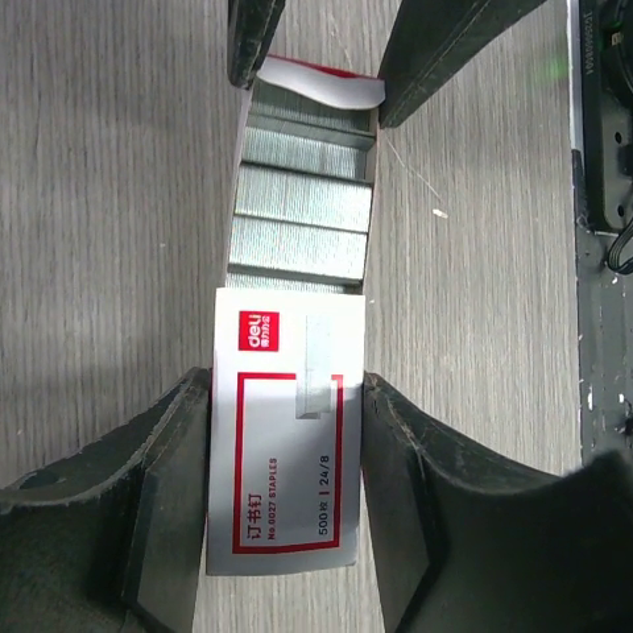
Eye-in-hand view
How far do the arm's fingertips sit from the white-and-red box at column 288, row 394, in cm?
2.4 cm

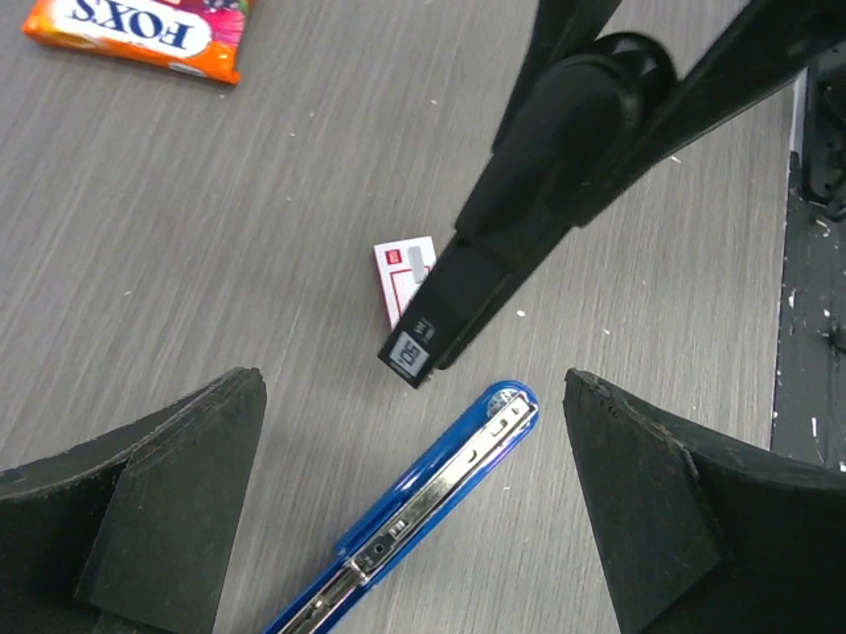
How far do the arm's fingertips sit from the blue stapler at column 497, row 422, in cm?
16.7 cm

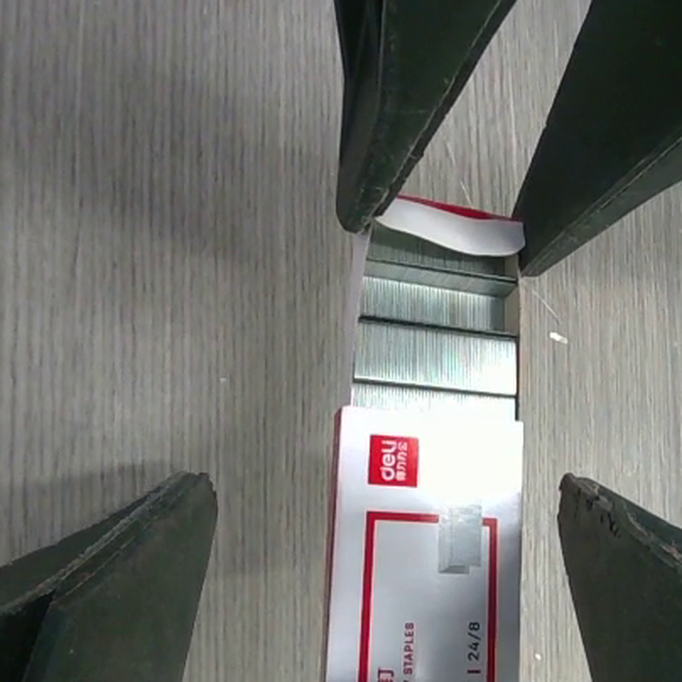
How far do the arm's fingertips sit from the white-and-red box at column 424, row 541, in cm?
2.4 cm

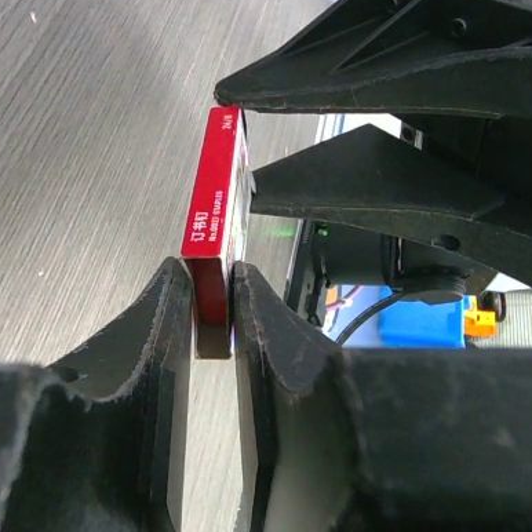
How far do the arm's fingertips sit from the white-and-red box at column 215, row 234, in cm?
2.1 cm

